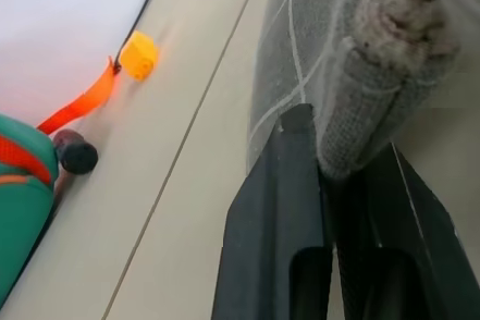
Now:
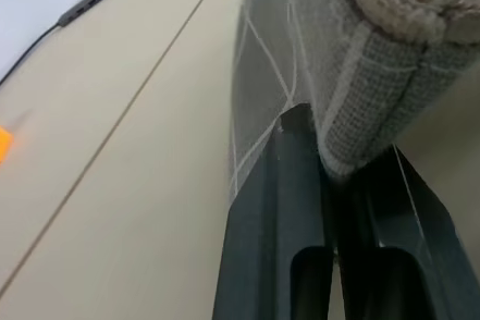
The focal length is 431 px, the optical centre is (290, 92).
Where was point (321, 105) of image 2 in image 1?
moved
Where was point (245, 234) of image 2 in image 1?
on the gripper
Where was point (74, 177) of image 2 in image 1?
[222, 47]
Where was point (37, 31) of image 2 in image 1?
out of view
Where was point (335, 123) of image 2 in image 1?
on the gripper
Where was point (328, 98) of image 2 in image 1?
moved
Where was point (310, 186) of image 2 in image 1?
on the gripper
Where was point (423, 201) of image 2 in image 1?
on the gripper
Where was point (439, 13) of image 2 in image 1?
on the gripper
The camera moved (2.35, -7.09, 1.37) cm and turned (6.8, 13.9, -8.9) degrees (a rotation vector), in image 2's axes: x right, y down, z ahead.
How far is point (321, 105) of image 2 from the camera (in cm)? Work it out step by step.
Match in image 1: it moved, so can't triangulate
Depth by eye ≈ 6.8 cm
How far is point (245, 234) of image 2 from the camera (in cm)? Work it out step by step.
Match in image 1: it moves with the camera, so can't triangulate
Depth by eye ≈ 6.1 cm
